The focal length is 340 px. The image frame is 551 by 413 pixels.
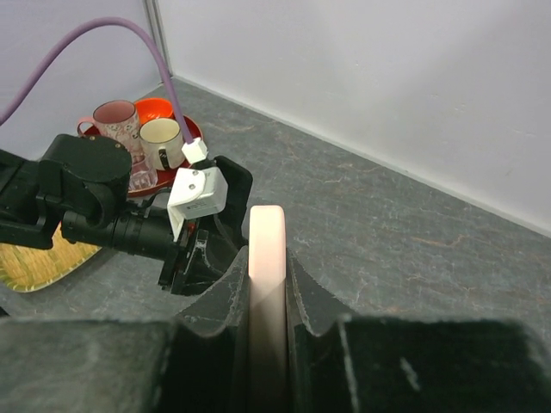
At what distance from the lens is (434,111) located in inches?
27.24

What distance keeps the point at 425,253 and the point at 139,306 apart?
532mm

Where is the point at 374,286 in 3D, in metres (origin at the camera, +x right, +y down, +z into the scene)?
(0.179, 0.141, 0.601)

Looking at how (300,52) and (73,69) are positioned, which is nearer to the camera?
(300,52)

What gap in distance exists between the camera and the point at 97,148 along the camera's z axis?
0.306m

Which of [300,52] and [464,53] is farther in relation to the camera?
[300,52]

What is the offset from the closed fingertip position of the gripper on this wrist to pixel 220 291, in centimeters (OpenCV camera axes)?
(-1.3, 0.3, -5.4)

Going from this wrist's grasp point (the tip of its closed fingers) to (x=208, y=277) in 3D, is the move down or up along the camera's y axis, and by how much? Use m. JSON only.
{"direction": "down", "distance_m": 0.057}

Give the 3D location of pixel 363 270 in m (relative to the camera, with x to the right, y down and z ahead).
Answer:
(0.166, 0.117, 0.621)

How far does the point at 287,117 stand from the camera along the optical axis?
908 millimetres

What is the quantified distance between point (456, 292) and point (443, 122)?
1.125ft

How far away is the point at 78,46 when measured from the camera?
82.2cm

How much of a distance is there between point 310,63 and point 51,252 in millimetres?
671

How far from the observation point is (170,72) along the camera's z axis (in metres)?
1.073

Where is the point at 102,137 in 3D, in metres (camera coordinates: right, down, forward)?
(-0.160, -0.066, 0.313)

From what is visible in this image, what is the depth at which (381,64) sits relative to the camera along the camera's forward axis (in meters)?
0.693

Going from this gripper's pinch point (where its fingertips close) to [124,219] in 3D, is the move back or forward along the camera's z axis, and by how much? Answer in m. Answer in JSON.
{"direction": "forward", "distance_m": 0.186}

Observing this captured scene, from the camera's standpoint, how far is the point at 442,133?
71.1cm

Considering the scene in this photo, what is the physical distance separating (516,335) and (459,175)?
819mm

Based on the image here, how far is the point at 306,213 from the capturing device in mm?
703

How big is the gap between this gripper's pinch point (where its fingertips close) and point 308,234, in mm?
526

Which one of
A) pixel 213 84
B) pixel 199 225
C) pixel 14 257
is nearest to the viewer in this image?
pixel 199 225

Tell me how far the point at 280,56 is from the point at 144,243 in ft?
2.101

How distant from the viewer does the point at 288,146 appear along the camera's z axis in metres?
0.839

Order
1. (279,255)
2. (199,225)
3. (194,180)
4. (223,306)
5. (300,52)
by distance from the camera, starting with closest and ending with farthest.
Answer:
(223,306) → (279,255) → (194,180) → (199,225) → (300,52)

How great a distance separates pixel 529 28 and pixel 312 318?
0.678 meters

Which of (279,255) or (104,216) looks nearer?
(279,255)
